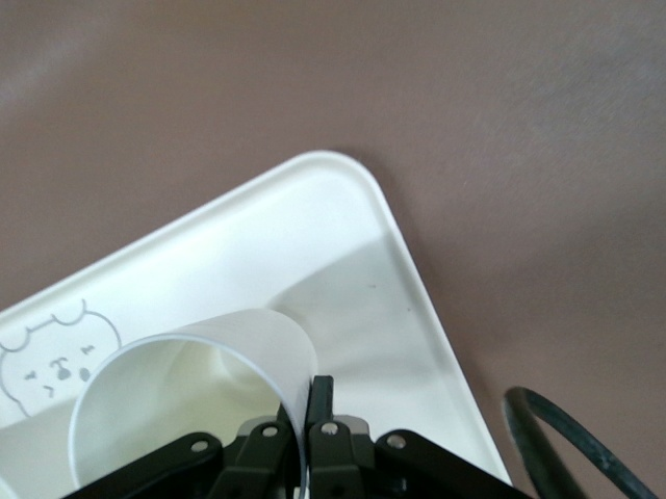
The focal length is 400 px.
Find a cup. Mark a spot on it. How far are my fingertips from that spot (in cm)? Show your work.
Where the fingertips would meet: at (308, 397), depth ~ 16.4 cm
Cup: at (211, 374), depth ~ 19.4 cm
Ahead = object depth - fingertip depth = 19.4 - 16.4 = 3.0 cm
Right of the fingertips ~ -4.9 cm
Down from the fingertips ~ 0.0 cm
Distance = sqrt(ahead**2 + right**2 + down**2) = sqrt(3.0**2 + (-4.9)**2 + 0.0**2) = 5.7 cm
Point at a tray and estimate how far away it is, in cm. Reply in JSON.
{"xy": [304, 243], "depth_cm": 21.4}
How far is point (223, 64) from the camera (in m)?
0.220
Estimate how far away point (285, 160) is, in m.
0.217
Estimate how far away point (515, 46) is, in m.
0.187
